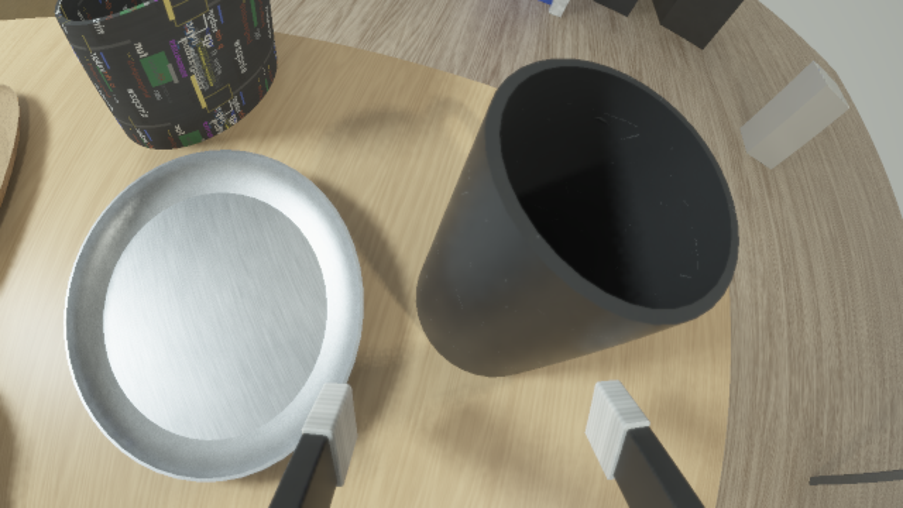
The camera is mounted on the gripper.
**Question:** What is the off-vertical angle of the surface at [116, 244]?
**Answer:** 62 degrees

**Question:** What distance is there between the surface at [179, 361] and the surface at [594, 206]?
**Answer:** 173 mm

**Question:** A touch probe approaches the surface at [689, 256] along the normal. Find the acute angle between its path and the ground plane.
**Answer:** 0 degrees

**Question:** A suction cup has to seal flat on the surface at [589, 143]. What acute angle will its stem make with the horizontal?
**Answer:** 0 degrees

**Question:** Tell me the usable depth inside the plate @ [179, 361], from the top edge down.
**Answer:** 13 mm

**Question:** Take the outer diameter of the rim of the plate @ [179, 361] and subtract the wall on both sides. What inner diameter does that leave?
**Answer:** 136 mm

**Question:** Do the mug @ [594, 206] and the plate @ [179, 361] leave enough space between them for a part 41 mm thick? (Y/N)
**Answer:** N

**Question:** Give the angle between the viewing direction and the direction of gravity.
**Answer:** 25 degrees

